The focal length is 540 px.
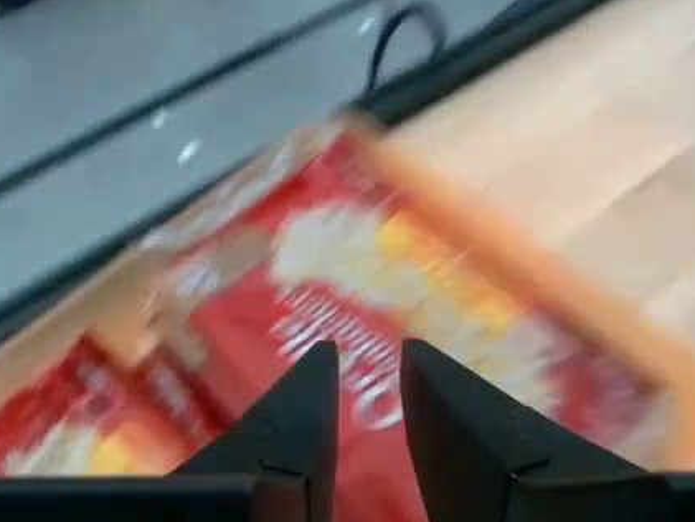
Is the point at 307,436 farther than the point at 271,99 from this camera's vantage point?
No

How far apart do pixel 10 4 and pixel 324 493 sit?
235.5 cm

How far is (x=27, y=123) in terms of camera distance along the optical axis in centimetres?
153.7

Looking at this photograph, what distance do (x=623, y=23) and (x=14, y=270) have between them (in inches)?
53.56

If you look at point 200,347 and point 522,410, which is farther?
point 200,347

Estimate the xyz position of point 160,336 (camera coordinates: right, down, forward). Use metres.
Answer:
(-0.073, 0.029, 0.205)

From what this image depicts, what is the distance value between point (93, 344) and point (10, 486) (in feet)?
0.603

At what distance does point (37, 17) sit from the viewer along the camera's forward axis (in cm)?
181.5

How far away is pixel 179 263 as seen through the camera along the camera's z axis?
8.13 inches

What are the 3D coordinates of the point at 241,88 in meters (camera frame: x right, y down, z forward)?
(-0.315, -0.511, 1.582)

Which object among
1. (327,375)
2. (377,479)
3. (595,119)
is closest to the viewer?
(327,375)

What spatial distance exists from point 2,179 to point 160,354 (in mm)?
1526

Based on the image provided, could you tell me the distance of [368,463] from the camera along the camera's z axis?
0.549ft

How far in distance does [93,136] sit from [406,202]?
5.009 feet

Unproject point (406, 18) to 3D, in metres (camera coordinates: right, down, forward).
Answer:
(0.150, -0.617, 1.380)

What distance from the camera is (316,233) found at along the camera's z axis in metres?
0.212

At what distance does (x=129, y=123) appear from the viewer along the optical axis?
1531 mm

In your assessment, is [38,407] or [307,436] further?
[38,407]

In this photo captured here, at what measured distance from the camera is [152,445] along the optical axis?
0.190 meters

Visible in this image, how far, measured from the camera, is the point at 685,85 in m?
0.323

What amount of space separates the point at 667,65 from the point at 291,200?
263mm

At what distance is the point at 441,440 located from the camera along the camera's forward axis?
8.1 centimetres

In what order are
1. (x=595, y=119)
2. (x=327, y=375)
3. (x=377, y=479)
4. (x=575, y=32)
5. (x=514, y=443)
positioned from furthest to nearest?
(x=575, y=32), (x=595, y=119), (x=377, y=479), (x=327, y=375), (x=514, y=443)
